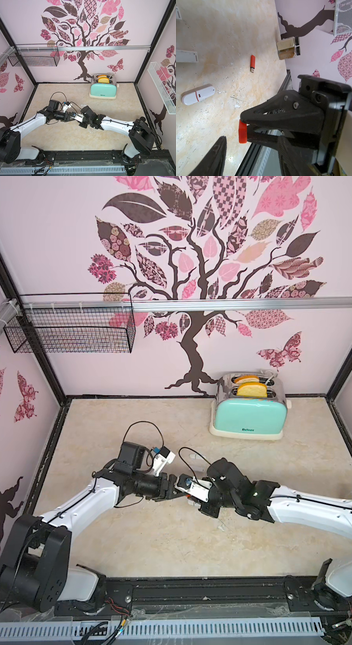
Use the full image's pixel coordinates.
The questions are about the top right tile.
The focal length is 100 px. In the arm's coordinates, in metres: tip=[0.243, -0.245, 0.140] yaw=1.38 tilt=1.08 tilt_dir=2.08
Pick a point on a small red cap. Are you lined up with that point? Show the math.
Small red cap: pixel (242, 134)
Going straight down, the gripper lands at: (188, 124)
Error right in the image ≈ 0.000 m
Error up in the image ≈ 0.005 m (as if seen from straight overhead; perspective puts the point's pixel below the landing spot)
Image right, in the arm's axes = (cos(yaw), sin(yaw)) = (cos(1.38), sin(1.38)) = (0.190, 0.982)
Image up, in the arm's axes = (-sin(yaw), cos(yaw)) = (-0.982, 0.190)
Move = error right × image right + error up × image up = 0.000 × (0.190, 0.982) + 0.005 × (-0.982, 0.190) = (-0.005, 0.001) m
New position = tip + move = (0.243, -0.245) + (-0.005, 0.001) = (0.238, -0.244) m
Length of the move = √((-0.005)² + 0.001²) = 0.005 m
Lined up (within 0.02 m)? 0.005 < 0.02, so yes
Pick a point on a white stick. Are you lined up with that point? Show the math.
White stick: pixel (198, 95)
Going straight down, the gripper lands at: (188, 124)
Error right in the image ≈ 0.009 m
Error up in the image ≈ 0.044 m
Image right, in the arm's axes = (cos(yaw), sin(yaw)) = (cos(1.38), sin(1.38)) = (0.190, 0.982)
Image up, in the arm's axes = (-sin(yaw), cos(yaw)) = (-0.982, 0.190)
Move = error right × image right + error up × image up = 0.009 × (0.190, 0.982) + 0.044 × (-0.982, 0.190) = (-0.041, 0.017) m
New position = tip + move = (0.243, -0.245) + (-0.041, 0.017) = (0.202, -0.228) m
Length of the move = √((-0.041)² + 0.017²) = 0.044 m
Lined up (within 0.02 m)? 0.044 ≥ 0.02, so no
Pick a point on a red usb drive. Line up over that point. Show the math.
Red usb drive: pixel (252, 62)
Going straight down, the gripper lands at: (188, 124)
Error right in the image ≈ 0.180 m
Error up in the image ≈ 0.150 m
Image right, in the arm's axes = (cos(yaw), sin(yaw)) = (cos(1.38), sin(1.38)) = (0.190, 0.982)
Image up, in the arm's axes = (-sin(yaw), cos(yaw)) = (-0.982, 0.190)
Move = error right × image right + error up × image up = 0.180 × (0.190, 0.982) + 0.150 × (-0.982, 0.190) = (-0.113, 0.205) m
New position = tip + move = (0.243, -0.245) + (-0.113, 0.205) = (0.130, -0.040) m
Length of the move = √((-0.113)² + 0.205²) = 0.234 m
Lined up before moving (within 0.02 m)? 0.234 ≥ 0.02, so no
